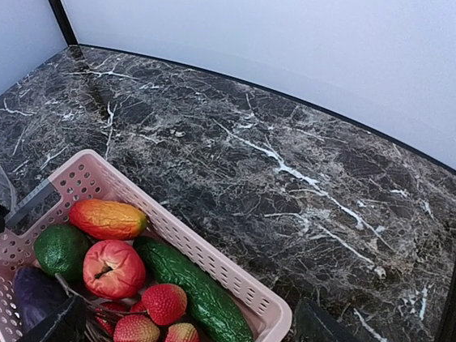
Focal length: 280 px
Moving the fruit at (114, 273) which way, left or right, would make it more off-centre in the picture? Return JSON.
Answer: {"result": "left"}
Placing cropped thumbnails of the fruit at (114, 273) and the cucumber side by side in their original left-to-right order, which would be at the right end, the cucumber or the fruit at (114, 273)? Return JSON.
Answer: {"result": "the cucumber"}
